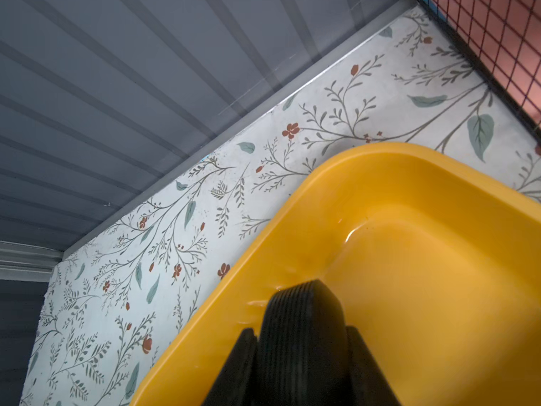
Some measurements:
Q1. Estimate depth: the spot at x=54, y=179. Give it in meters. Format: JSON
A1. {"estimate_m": 0.371}

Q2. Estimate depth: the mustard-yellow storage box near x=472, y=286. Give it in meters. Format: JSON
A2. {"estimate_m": 0.118}

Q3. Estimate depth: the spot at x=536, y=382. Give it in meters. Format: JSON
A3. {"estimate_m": 0.095}

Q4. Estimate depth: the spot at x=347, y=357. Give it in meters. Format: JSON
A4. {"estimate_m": 0.073}

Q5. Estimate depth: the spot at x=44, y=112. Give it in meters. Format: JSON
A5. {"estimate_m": 0.289}

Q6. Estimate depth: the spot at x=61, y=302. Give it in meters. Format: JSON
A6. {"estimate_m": 0.405}

